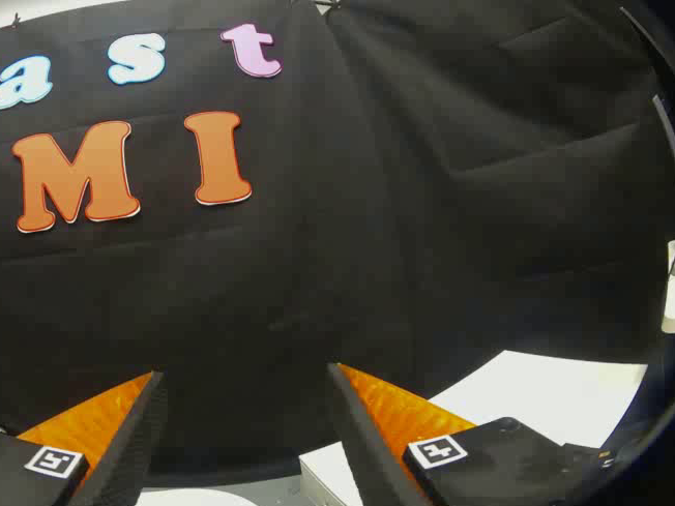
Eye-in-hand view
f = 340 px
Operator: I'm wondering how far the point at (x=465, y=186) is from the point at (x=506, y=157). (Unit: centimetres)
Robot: roughly 18 centimetres
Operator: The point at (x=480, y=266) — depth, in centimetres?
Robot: roughly 99 centimetres
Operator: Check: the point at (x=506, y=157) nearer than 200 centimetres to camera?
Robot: yep
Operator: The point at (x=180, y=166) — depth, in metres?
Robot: roughly 0.91 metres
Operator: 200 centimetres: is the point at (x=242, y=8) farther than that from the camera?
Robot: nope
